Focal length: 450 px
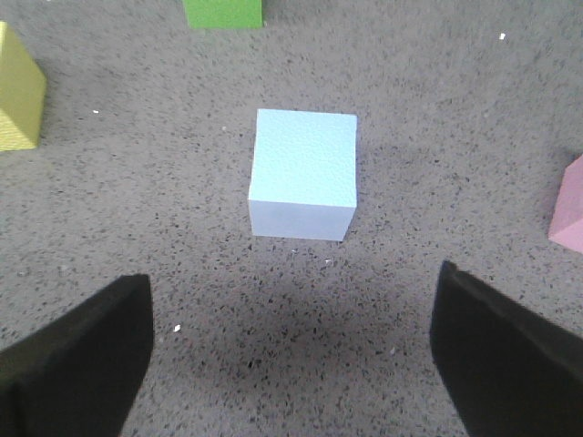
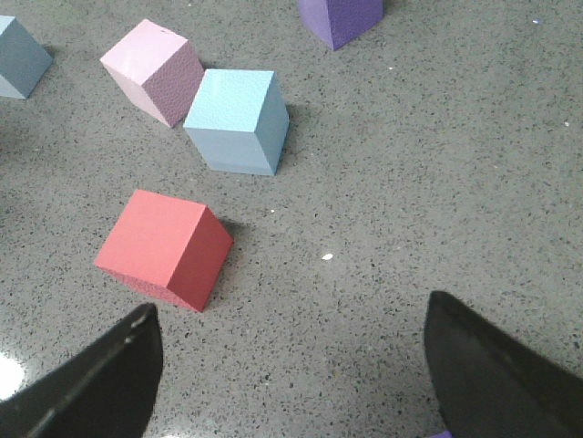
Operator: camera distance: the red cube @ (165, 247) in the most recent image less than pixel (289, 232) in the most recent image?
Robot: Yes.
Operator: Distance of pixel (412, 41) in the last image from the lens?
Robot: The distance between the lens and pixel (412, 41) in the last image is 16.7 in.
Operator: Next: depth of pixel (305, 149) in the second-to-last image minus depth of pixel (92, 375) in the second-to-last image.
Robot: Depth-wise, pixel (305, 149) in the second-to-last image exceeds pixel (92, 375) in the second-to-last image by 7.1 in.
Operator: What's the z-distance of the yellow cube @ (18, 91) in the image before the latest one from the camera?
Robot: The distance from the camera to the yellow cube @ (18, 91) in the image before the latest one is 11.9 in.
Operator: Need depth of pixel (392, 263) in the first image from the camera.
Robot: Relative to the camera, pixel (392, 263) in the first image sits at a depth of 11.5 in.
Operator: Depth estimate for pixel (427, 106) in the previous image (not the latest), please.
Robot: Pixel (427, 106) in the previous image (not the latest) sits 13.5 in from the camera.
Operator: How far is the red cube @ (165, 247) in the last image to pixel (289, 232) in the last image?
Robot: The distance separating the red cube @ (165, 247) in the last image and pixel (289, 232) in the last image is roughly 3.9 in.
